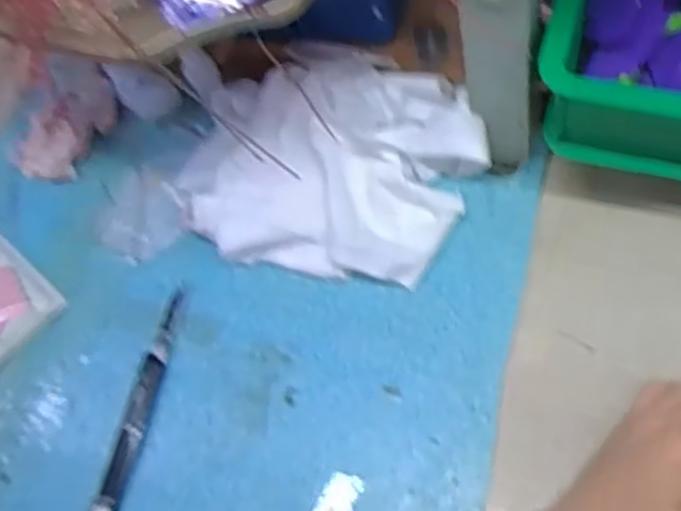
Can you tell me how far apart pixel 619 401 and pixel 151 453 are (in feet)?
0.959

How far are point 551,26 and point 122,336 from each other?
1.125ft

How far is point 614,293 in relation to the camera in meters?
0.496

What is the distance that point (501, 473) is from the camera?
46.9 cm

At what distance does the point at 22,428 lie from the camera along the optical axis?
551 mm

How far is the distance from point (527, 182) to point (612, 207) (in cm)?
6.4

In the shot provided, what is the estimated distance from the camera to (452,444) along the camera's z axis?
1.577 feet

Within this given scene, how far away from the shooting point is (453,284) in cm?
52.3

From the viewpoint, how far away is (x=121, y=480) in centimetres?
52.0

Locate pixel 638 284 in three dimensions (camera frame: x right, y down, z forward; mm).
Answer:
(201, 21, 496)

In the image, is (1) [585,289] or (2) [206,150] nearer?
(1) [585,289]

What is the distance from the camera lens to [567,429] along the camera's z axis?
47.3 centimetres

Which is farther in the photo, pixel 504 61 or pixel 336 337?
pixel 336 337

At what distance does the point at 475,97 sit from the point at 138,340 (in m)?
0.273

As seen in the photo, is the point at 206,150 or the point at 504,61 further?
the point at 206,150

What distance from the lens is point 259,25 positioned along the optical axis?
414mm

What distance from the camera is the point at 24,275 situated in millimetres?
586

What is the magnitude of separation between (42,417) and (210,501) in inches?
4.94

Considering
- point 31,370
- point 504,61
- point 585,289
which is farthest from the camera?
point 31,370

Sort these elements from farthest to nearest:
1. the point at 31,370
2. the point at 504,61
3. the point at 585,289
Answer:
the point at 31,370 > the point at 585,289 > the point at 504,61

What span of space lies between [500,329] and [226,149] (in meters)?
0.229

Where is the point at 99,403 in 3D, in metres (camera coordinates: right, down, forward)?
(-0.144, 0.091, 0.540)

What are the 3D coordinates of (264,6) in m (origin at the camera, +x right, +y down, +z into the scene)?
(-0.037, -0.131, 0.417)
